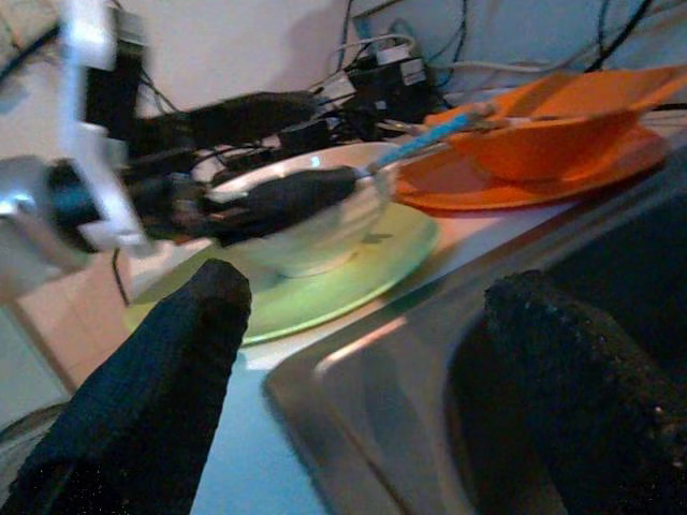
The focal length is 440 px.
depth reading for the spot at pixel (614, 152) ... 33.8 centimetres
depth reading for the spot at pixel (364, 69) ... 69.3 centimetres
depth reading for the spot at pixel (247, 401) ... 21.3 centimetres
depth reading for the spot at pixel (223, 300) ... 8.0 centimetres
